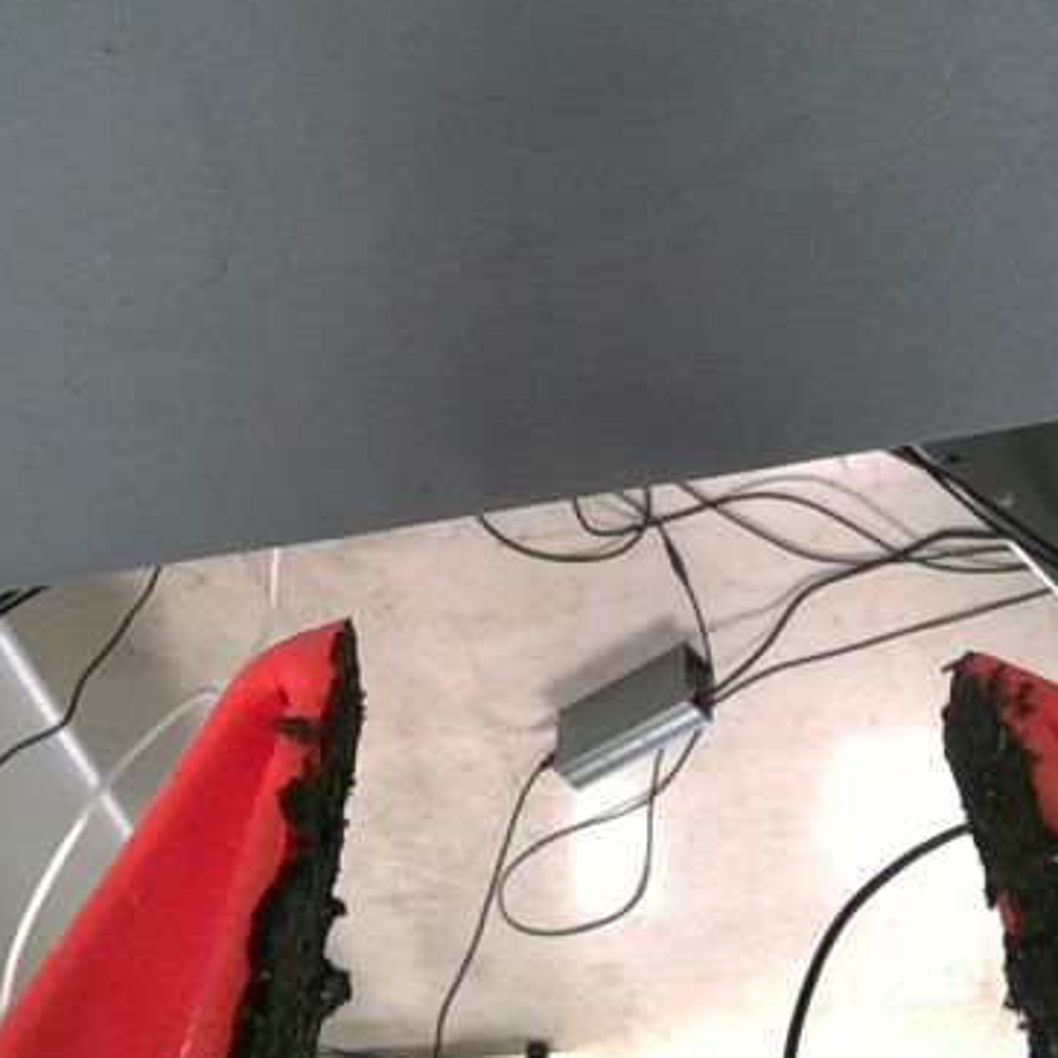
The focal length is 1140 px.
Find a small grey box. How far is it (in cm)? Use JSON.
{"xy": [657, 703], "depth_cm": 147.3}
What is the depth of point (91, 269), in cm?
21.4
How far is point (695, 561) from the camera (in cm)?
146.6
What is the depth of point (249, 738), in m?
0.08
